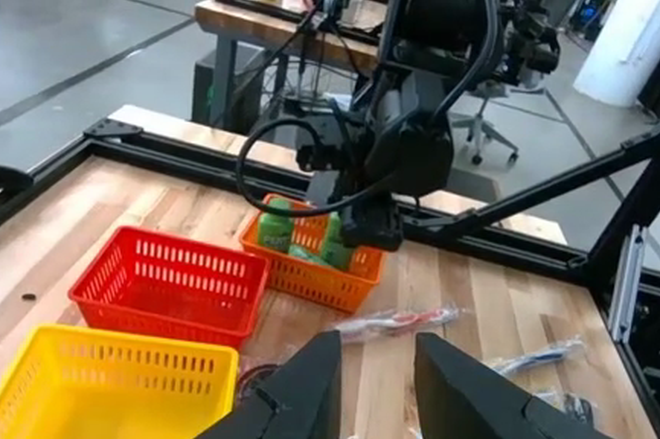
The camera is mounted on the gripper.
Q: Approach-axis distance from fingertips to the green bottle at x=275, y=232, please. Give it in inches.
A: ~15.5 in
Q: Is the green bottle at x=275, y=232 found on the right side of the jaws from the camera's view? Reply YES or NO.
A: NO
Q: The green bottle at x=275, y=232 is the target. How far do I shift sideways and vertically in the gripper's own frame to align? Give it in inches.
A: left 2.8 in, then down 2.9 in
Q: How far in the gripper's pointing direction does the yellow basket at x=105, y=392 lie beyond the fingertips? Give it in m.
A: ~0.242 m
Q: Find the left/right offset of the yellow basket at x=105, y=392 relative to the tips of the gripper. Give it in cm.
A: left 19.4 cm
